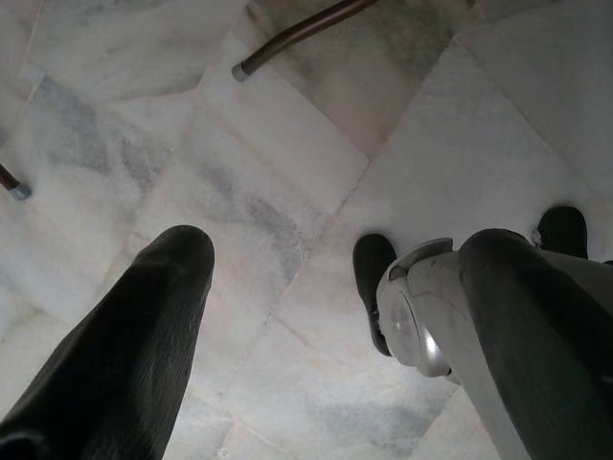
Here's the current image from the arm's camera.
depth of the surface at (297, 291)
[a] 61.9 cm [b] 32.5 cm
a

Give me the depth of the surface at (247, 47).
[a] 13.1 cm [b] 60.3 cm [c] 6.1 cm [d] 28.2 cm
b

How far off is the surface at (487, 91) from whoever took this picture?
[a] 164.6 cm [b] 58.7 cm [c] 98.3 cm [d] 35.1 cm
b

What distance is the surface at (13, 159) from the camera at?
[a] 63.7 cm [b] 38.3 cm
a

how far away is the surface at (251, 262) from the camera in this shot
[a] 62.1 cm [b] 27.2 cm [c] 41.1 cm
a

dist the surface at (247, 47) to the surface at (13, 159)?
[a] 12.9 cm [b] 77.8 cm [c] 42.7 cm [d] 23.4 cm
c

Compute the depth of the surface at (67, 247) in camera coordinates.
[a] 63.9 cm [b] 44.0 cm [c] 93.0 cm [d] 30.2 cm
a

